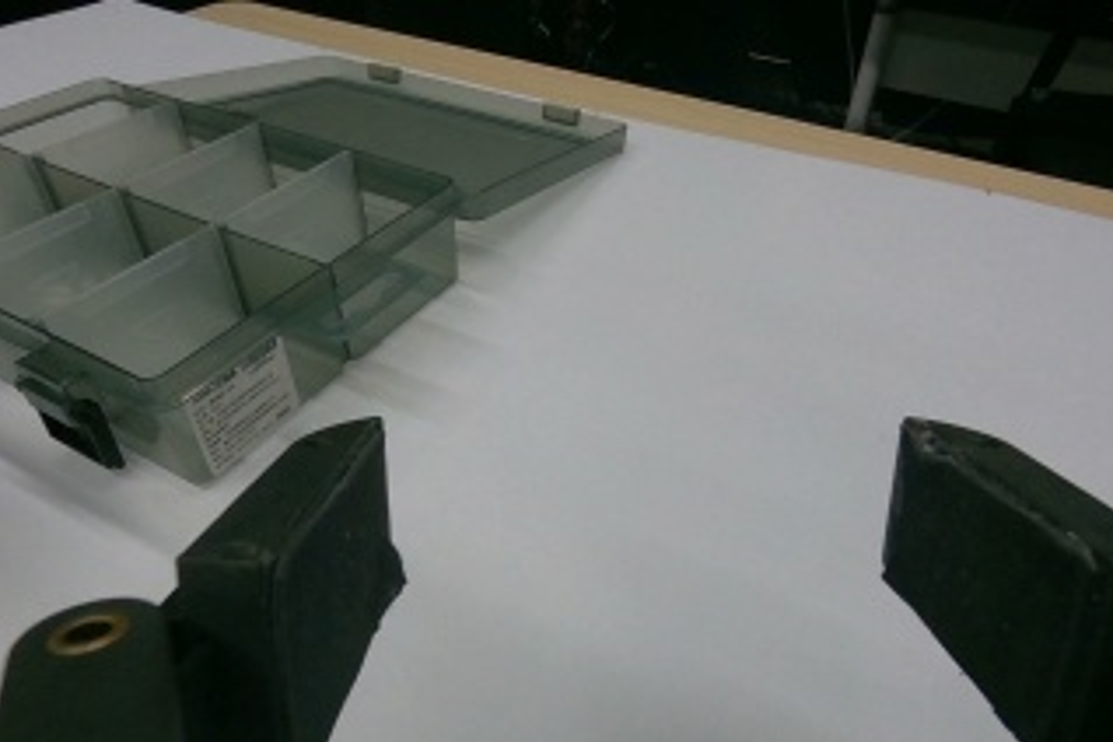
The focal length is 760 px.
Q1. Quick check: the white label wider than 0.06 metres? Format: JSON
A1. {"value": false}

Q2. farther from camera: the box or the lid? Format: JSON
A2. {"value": "lid"}

